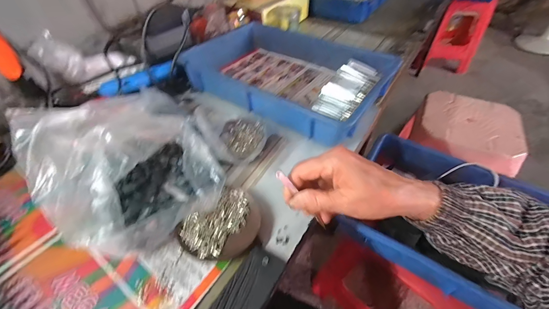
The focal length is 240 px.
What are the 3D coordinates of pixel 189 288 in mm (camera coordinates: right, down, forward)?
(-102, 162, 292)

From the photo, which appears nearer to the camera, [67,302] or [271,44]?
[67,302]

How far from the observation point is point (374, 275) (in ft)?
2.79

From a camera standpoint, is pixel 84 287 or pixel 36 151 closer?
pixel 84 287

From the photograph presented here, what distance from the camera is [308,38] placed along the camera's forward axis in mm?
648

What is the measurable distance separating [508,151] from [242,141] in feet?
2.66

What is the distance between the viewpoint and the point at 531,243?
0.755ft

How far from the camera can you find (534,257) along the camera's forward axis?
224mm

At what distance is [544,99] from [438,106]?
195.6 cm

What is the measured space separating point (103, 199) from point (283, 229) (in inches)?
10.12

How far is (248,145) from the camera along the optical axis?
44.9cm

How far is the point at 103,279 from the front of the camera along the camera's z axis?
0.996ft

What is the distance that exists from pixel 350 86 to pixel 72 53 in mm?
565

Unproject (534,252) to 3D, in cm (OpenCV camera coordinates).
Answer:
(24.2, 9.1, 22.6)

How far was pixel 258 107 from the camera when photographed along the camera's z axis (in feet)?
1.62

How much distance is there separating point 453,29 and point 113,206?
268.1cm

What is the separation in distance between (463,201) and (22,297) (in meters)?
0.50

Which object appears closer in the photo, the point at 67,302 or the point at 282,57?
the point at 67,302

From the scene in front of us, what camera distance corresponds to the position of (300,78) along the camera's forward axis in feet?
2.03

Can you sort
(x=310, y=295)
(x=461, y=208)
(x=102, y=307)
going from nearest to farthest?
(x=461, y=208) < (x=102, y=307) < (x=310, y=295)

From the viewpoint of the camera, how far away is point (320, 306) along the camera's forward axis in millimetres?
849

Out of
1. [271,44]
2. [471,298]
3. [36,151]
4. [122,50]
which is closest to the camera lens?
[36,151]

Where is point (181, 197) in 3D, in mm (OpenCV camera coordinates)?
(-144, 67, 373)
